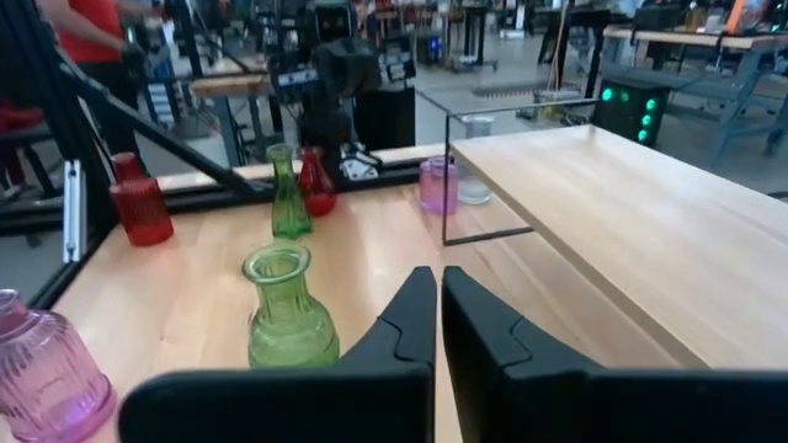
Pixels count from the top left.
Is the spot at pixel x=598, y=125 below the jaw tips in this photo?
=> No.
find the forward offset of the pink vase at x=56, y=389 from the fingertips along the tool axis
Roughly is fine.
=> Looks like 138 mm.
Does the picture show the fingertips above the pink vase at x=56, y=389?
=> Yes.
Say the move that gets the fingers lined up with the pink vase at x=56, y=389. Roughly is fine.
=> Jog 264 mm left and 167 mm down.
